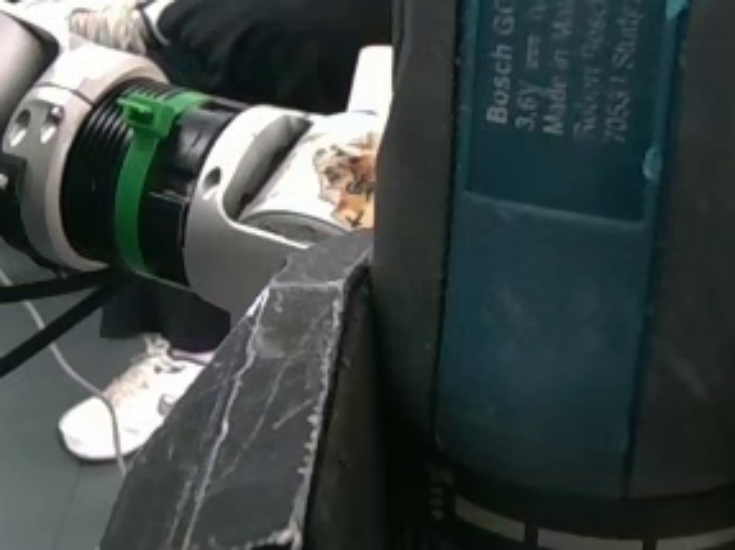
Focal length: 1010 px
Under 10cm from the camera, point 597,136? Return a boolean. true
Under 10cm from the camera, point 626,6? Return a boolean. true
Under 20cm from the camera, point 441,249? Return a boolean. true
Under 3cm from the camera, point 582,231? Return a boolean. false
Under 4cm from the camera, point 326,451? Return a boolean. false
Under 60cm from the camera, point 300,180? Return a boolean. true
